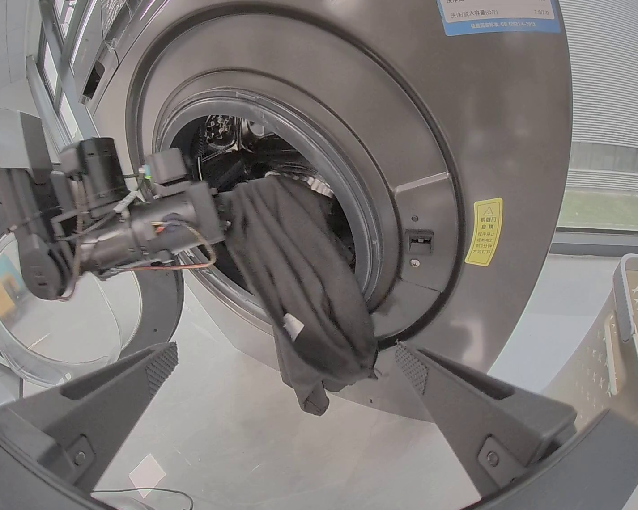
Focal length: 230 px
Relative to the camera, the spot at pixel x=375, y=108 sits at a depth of 0.126 m.
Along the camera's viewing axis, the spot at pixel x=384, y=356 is 0.297 m out.
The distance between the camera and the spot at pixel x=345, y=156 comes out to 0.157 m.
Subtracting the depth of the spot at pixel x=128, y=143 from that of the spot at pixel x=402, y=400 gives 0.132 m.
